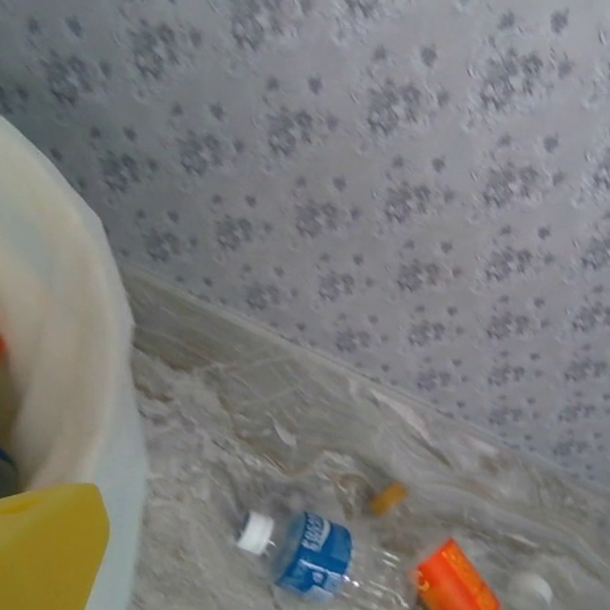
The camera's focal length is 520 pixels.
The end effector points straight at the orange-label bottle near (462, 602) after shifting 9.3 cm to the right and 36.3 cm down.
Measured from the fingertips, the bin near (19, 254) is 20.8 cm away.
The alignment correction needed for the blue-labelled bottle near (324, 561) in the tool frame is 2.9 cm to the left and 28.6 cm down.
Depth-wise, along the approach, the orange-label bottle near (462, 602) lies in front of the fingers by 24.4 cm.
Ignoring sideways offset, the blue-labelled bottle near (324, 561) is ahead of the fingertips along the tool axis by 22.4 cm.
